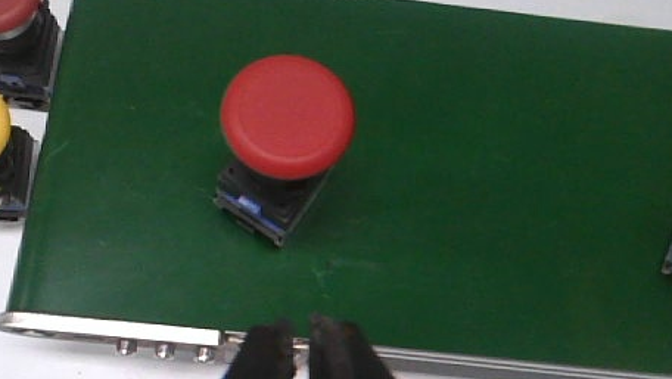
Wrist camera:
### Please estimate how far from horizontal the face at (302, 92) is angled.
4 degrees

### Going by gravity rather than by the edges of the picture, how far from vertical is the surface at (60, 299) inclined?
88 degrees

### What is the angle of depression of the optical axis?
70 degrees

